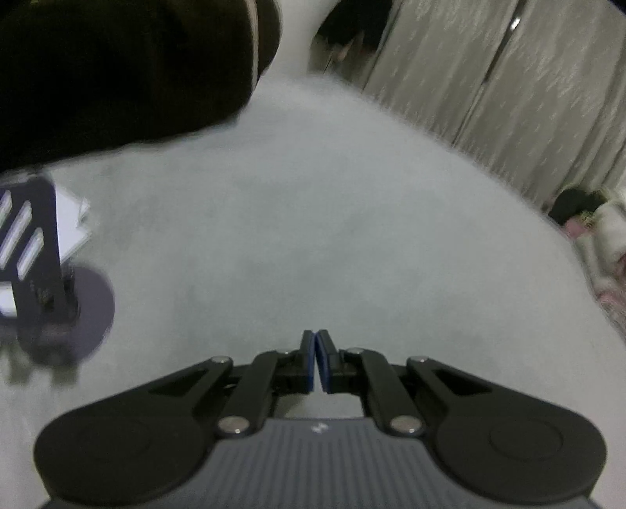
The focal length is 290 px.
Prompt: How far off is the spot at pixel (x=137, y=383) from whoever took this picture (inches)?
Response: around 5.1 in

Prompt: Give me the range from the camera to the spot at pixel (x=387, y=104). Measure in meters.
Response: around 2.041 m

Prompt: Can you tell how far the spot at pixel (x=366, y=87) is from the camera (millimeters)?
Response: around 2049 mm

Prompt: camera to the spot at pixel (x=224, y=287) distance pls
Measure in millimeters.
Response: around 205 mm

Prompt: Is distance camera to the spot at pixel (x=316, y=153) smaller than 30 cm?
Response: nope

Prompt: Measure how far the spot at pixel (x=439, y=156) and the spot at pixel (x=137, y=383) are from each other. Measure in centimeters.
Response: around 99.5 cm

